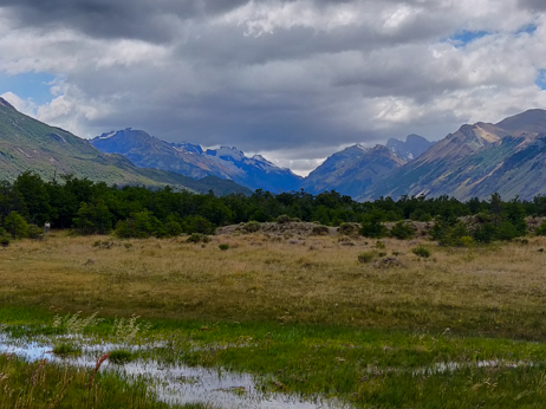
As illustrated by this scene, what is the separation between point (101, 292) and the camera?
3330 cm

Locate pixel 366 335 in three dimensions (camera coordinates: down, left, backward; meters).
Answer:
(5.55, -3.95, -23.24)

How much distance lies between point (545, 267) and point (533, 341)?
87.0 ft

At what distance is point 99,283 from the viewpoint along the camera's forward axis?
3686 cm

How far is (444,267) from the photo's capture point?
47547mm

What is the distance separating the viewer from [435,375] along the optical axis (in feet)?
55.2

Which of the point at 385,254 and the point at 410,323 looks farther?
the point at 385,254

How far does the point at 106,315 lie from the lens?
27.7 metres

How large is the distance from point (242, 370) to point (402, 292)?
18.3 meters

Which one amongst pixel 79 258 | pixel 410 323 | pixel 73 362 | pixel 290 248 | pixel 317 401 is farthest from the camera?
pixel 290 248

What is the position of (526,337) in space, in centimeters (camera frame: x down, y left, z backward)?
(576, -1085, -2368)

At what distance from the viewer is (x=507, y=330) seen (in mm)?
24739

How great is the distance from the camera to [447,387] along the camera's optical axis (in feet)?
51.0

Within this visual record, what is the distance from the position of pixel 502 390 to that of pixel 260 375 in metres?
7.02

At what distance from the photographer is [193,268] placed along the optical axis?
4488 centimetres

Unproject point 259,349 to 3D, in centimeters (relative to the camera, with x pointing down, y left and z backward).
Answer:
(537, 50, -2026)

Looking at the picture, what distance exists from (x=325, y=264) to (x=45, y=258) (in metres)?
28.0

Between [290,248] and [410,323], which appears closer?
[410,323]

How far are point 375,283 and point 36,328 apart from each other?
22.6 meters

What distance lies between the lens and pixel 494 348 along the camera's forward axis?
67.8ft

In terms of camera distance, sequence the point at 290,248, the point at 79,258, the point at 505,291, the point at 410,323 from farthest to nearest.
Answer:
the point at 290,248
the point at 79,258
the point at 505,291
the point at 410,323

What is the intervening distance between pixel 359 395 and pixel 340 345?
20.1 ft

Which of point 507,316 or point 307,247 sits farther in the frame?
point 307,247
